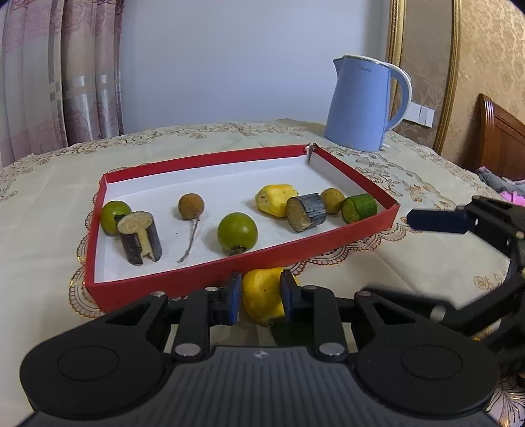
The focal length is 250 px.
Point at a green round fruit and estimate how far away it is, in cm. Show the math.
Location: (237, 233)
Edges: (218, 241), (255, 224)
Size in the image = sqrt((255 - 218)^2 + (241 - 224)^2) = 41 px
Real size: about 3.4 cm
Depth = focal length * real size / size in the image = 250 * 3.4 / 41 = 20.7 cm
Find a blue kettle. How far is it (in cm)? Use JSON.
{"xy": [364, 105], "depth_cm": 49.0}
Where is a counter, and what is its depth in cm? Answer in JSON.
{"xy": [409, 263], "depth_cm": 22.4}
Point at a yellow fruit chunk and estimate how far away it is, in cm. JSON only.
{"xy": [262, 296], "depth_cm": 14.0}
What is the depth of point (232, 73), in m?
0.98
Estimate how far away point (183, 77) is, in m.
0.98
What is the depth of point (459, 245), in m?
0.26
